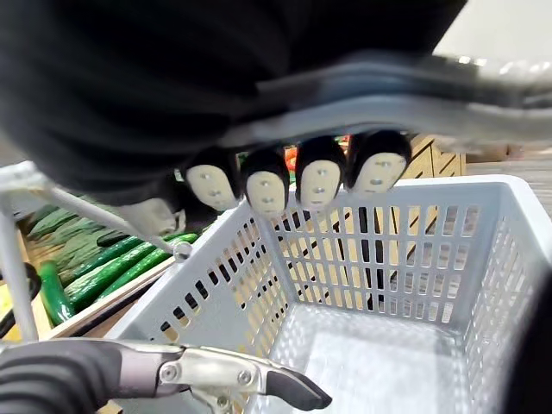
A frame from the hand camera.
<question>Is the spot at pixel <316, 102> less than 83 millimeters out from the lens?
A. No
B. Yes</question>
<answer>B</answer>
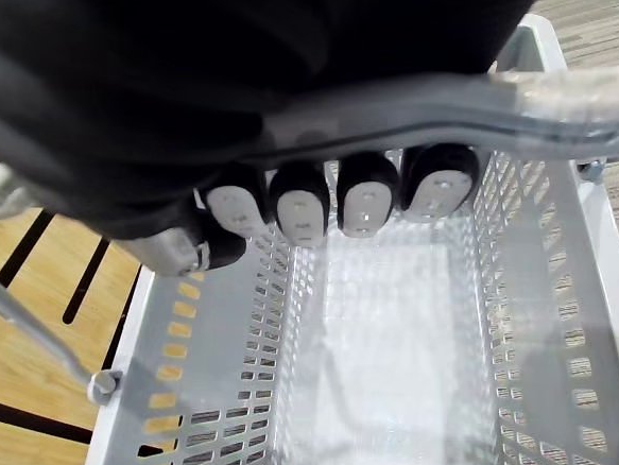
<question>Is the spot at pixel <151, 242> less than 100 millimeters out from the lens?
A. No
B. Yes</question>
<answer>B</answer>
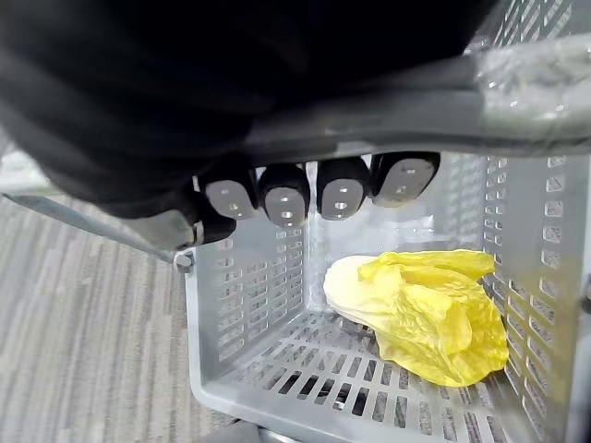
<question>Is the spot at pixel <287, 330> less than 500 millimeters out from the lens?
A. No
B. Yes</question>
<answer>B</answer>
